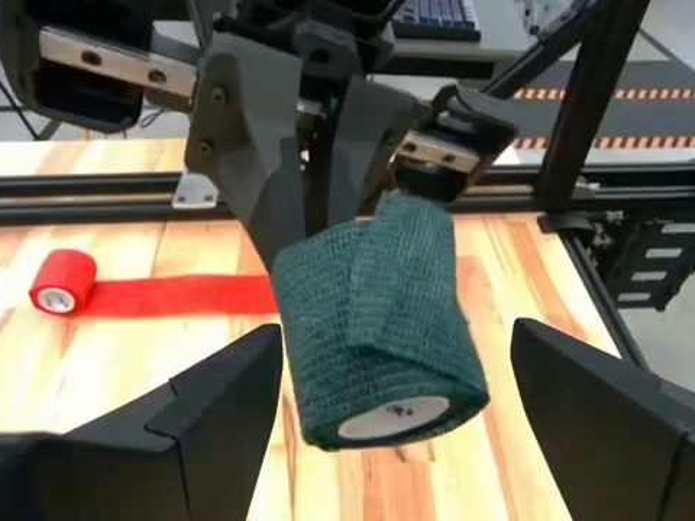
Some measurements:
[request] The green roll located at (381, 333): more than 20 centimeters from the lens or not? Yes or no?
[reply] no
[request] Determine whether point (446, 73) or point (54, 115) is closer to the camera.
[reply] point (54, 115)
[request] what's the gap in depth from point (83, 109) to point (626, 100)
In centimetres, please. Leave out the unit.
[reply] 249.5
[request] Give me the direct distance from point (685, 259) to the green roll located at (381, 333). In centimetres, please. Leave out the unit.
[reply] 67.8
